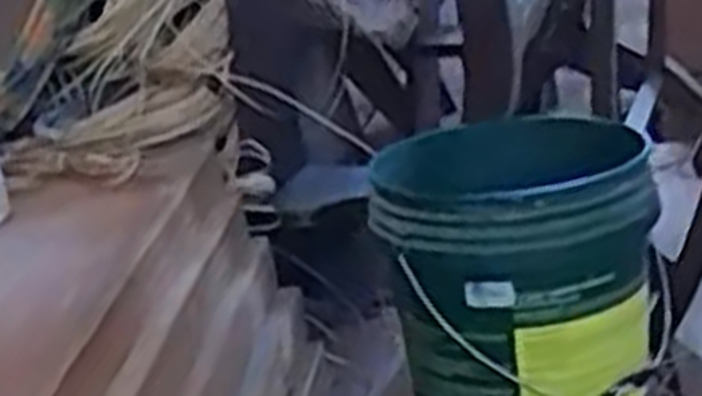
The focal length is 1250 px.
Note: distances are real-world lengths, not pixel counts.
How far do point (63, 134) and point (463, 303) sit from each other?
1.819 ft

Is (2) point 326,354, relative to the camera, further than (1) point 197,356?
Yes

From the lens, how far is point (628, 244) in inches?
49.28

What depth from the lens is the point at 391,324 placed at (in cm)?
161.8

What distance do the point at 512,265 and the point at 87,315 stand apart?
1.326ft

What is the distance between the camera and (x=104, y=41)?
156.9 centimetres

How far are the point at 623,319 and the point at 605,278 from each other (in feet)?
0.20

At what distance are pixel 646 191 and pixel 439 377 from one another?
0.28 meters

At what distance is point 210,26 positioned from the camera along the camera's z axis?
1.50m

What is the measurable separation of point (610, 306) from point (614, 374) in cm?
7.3

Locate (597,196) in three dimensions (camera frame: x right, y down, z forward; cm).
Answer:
(23.9, -0.1, 121.3)

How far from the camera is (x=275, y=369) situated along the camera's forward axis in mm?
1412

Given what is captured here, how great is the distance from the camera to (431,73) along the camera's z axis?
222.1cm

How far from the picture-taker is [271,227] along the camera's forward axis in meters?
1.53

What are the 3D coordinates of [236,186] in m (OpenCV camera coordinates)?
(-0.140, -0.013, 1.535)

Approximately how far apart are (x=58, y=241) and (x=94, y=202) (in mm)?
83

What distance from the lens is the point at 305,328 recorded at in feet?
5.18

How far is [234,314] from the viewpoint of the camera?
53.23 inches

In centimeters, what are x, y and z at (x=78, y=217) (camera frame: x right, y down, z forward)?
(-28.4, 2.1, 130.5)
